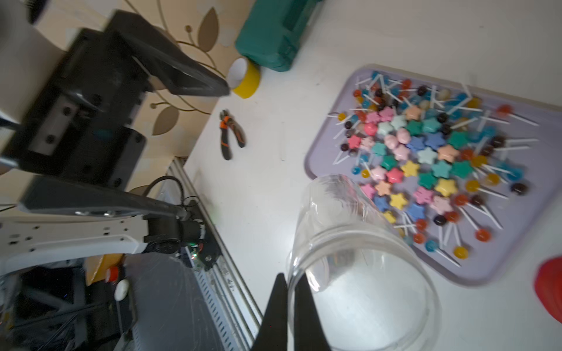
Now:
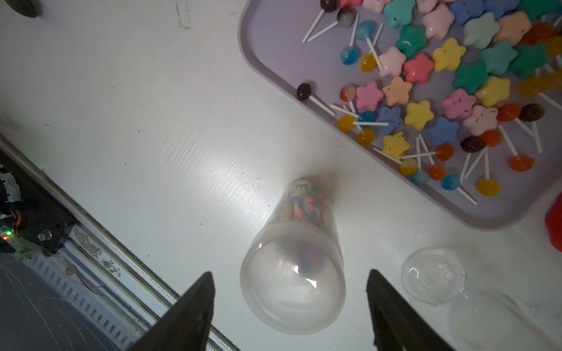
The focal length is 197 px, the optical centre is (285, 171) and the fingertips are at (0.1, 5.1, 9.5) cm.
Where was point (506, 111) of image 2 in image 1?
[457, 199]
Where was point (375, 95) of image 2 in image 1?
[369, 190]
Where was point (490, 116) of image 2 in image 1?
[444, 202]
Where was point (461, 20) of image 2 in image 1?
[414, 151]
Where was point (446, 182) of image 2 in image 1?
[427, 245]
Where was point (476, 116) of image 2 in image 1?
[435, 202]
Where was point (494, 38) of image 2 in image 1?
[436, 159]
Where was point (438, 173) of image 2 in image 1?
[419, 238]
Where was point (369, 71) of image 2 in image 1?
[367, 178]
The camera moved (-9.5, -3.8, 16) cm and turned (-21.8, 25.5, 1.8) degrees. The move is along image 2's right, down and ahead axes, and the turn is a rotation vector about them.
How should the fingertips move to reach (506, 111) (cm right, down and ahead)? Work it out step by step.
Match in image 1: (457, 199)
Lens distortion: small
Without the rotation = (457, 199) rotated by (21.8, -25.5, -1.8) degrees = (341, 121)
Disparity in x = 341 - 506 = -165 px
Pixels from centre = 341 - 285 = 56 px
Depth = (focal length × move right - pixels from centre × move ahead) / disparity = (197 × (-9.5) - 56 × 16) / (-165) = (-1871.5 - 896) / (-165) = -2767.5 / (-165) = 16.8 cm
Right of the camera ≈ 18.9 cm
Down from the camera ≈ -4.8 cm
Offset = (right, down, depth) - fingertips = (18.9, -4.8, 16.8) - (0.1, 5.1, 9.5) = (18.8, -9.9, 7.3) cm
Between the fingers? no
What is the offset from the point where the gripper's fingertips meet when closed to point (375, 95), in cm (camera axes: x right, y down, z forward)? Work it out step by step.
Match in image 1: (369, 190)
Lens distortion: small
Without the rotation = (369, 190) rotated by (21.8, -25.5, -1.8) degrees = (276, 113)
Disparity in x = 276 - 375 = -99 px
Pixels from centre = 276 - 285 = -9 px
Depth = (focal length × move right - pixels from centre × move ahead) / disparity = (197 × (-9.5) - (-9) × 16) / (-99) = (-1871.5 - (-144)) / (-99) = -1727.5 / (-99) = 17.4 cm
Right of the camera ≈ 8.0 cm
Down from the camera ≈ -6.3 cm
Offset = (right, down, depth) - fingertips = (8.0, -6.3, 17.4) - (0.1, 5.1, 9.5) = (7.9, -11.4, 7.9) cm
Between the fingers? no
